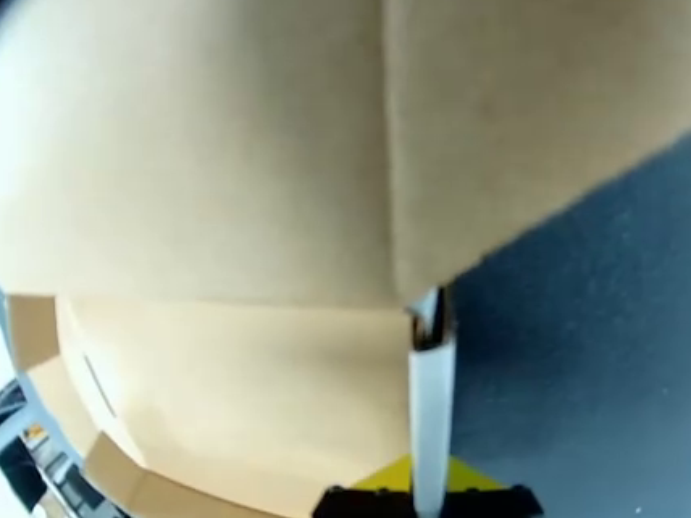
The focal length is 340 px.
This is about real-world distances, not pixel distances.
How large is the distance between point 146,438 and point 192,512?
5.1 cm

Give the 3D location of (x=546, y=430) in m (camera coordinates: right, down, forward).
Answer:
(0.065, 0.056, 0.087)

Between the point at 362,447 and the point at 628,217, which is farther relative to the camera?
the point at 362,447

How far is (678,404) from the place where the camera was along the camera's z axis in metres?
0.066

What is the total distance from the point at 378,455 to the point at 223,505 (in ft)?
0.379

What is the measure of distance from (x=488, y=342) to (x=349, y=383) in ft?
0.149

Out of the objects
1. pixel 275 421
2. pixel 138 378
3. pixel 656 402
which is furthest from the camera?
pixel 138 378

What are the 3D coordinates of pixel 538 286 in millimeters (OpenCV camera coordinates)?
(53, 6, 83)

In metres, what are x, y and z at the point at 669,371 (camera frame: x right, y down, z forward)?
(0.104, 0.032, 0.068)

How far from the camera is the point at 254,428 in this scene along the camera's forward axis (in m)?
0.122

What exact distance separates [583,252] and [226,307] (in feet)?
0.371

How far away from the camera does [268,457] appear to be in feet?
0.411

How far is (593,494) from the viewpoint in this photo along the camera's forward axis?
81 mm

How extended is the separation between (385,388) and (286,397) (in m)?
0.037

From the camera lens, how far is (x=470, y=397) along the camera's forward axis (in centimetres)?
9.5

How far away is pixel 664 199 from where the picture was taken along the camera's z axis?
0.065 meters

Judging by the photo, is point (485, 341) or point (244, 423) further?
point (244, 423)

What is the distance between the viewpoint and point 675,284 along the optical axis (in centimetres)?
6.6

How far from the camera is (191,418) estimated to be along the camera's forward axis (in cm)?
13.5

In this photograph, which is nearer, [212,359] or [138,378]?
[212,359]

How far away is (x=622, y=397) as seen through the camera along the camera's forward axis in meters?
0.075

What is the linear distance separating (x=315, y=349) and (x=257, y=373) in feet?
0.088

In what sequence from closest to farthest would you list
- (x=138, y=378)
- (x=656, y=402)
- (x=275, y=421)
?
(x=656, y=402), (x=275, y=421), (x=138, y=378)
